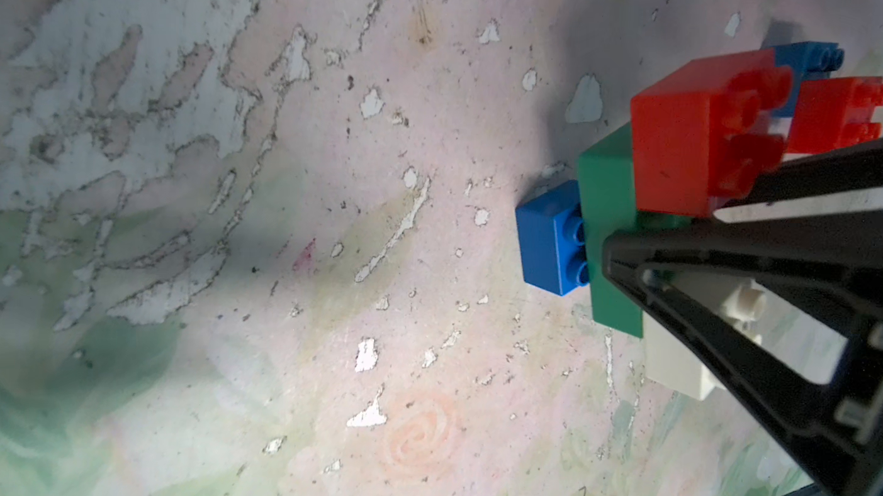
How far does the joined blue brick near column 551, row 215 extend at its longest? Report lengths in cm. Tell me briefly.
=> Maybe 3.7 cm.
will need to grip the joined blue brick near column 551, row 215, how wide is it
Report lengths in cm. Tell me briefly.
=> I'd put it at 2.3 cm.
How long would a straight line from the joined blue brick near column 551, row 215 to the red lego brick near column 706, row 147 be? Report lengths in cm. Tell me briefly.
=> I'd say 5.2 cm.
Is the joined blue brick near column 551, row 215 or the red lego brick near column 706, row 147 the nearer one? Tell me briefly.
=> The red lego brick is nearer.
